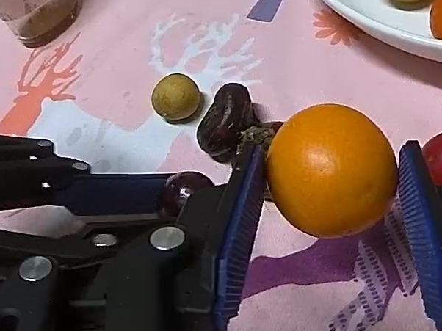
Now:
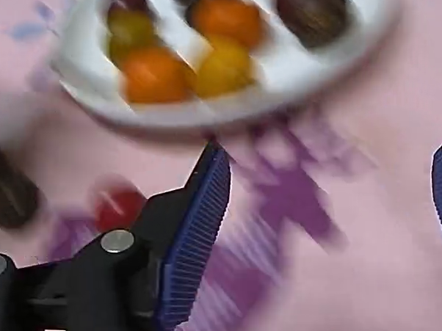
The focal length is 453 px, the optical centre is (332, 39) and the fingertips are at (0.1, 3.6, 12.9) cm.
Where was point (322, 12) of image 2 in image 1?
out of view
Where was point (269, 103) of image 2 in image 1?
out of view
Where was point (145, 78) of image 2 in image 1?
out of view
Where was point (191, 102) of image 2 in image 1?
out of view
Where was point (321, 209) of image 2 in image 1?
out of view
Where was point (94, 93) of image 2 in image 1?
[381, 21]
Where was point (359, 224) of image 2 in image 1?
out of view
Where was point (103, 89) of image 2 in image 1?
[388, 18]
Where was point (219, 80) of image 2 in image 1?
out of view
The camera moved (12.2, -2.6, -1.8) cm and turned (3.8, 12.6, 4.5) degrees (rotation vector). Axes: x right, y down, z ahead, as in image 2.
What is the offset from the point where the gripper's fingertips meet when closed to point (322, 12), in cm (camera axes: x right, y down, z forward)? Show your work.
Same point in image 1: out of view, so can't triangulate
Estimated depth ≈ 27.6 cm
Right of the camera = (x - centre x) × depth / focal length = (322 - 332) × 27.6 / 453 = -0.6 cm
Down from the camera = (y - centre y) × depth / focal length = (12 - 39) × 27.6 / 453 = -1.6 cm
Offset = (right, down, depth) - fingertips = (-0.6, -1.6, 27.6) - (0.1, 3.6, 12.9) = (-0.7, -5.2, 14.7) cm
Is that point where the fingertips would close? no
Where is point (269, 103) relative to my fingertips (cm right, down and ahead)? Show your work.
Same point in image 1: out of view, so can't triangulate
Estimated depth ≈ 22.5 cm
Right of the camera = (x - centre x) × depth / focal length = (269 - 332) × 22.5 / 453 = -3.1 cm
Down from the camera = (y - centre y) × depth / focal length = (103 - 39) × 22.5 / 453 = 3.2 cm
Offset = (right, down, depth) - fingertips = (-3.1, 3.2, 22.5) - (0.1, 3.6, 12.9) = (-3.2, -0.4, 9.6) cm
Is that point where the fingertips would close? no
